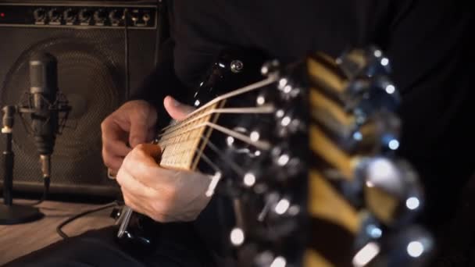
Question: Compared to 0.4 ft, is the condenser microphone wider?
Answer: nope

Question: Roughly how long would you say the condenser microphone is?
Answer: Looks like 0.8 ft.

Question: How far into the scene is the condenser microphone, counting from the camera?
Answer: The depth is 5.0 ft.

